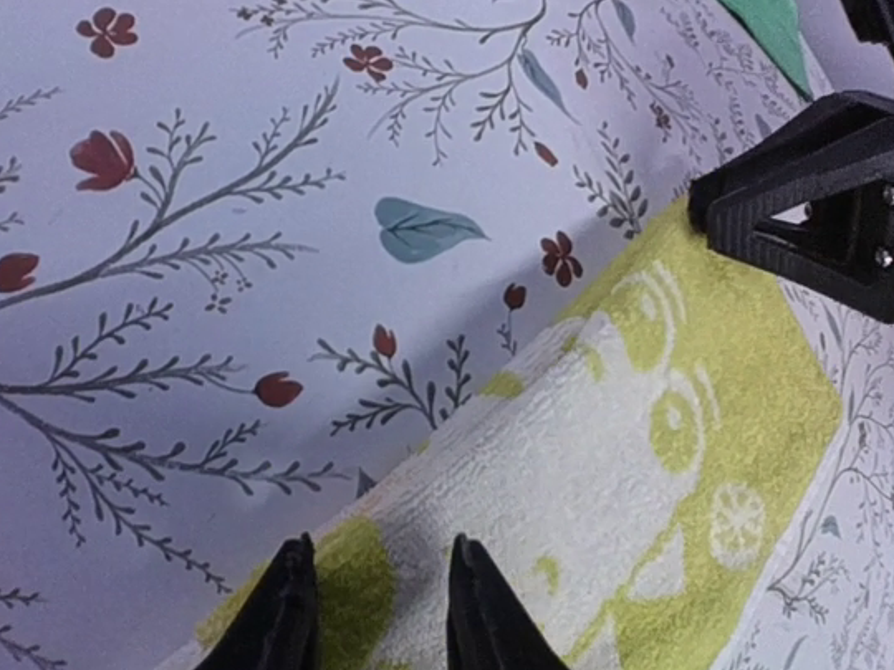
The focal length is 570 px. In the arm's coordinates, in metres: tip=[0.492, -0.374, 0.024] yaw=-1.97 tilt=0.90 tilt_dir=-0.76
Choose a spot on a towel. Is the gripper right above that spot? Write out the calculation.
Towel: at (684, 434)
Going straight down, the gripper lands at: (377, 560)
Offset right in the picture ~ 0.097 m
Offset up in the picture ~ 0.025 m
Picture right, in the arm's axes = (cos(yaw), sin(yaw)) = (cos(-1.97), sin(-1.97)) = (-0.389, -0.921)
Picture up, in the arm's axes = (-sin(yaw), cos(yaw)) = (0.921, -0.389)
Move = offset right * picture right + offset up * picture up = 0.097 * (-0.389, -0.921) + 0.025 * (0.921, -0.389) = (-0.015, -0.099) m
Target = tip + move = (0.492, -0.374) + (-0.015, -0.099) = (0.477, -0.473) m
Length of the move = sqrt((-0.015)**2 + (-0.099)**2) = 0.100 m
Lined up (within 0.02 m)? 0.100 >= 0.02, so no
